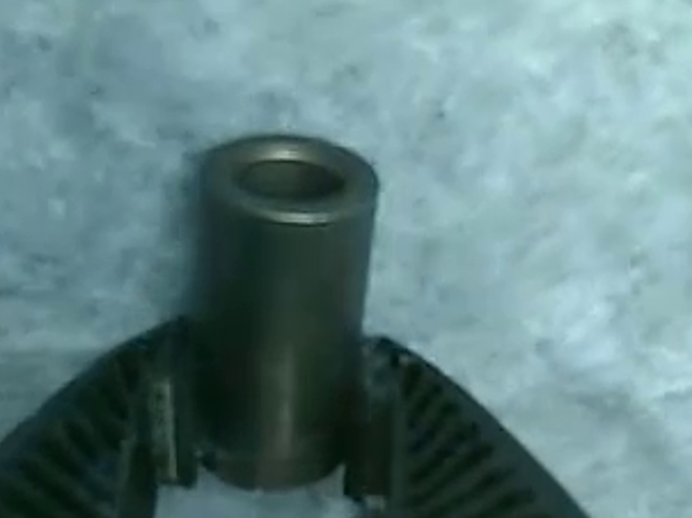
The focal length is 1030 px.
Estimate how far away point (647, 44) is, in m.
0.103
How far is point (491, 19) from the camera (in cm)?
10.2
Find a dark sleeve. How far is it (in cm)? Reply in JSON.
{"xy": [287, 280], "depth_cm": 9.8}
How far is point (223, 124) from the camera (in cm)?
10.7
